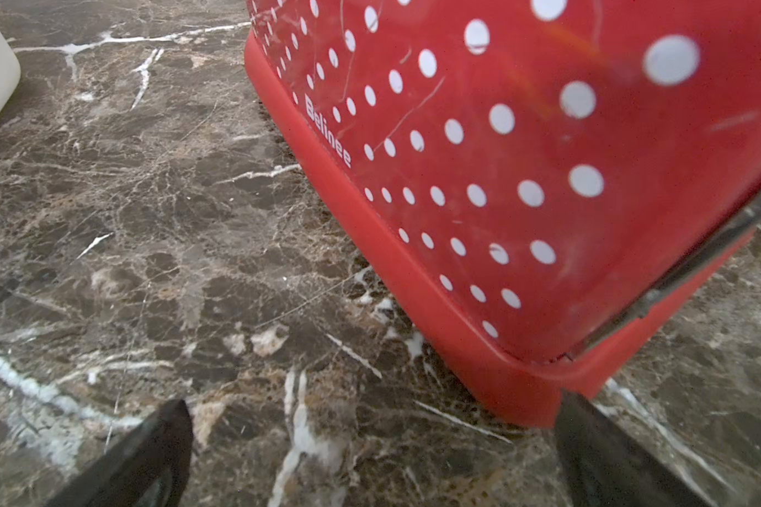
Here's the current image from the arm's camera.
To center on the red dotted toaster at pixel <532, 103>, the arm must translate right.
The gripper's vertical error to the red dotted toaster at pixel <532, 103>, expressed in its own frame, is 7.1 cm up.
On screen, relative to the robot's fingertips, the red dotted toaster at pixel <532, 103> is higher.
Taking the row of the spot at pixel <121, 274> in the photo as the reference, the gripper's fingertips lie below it.
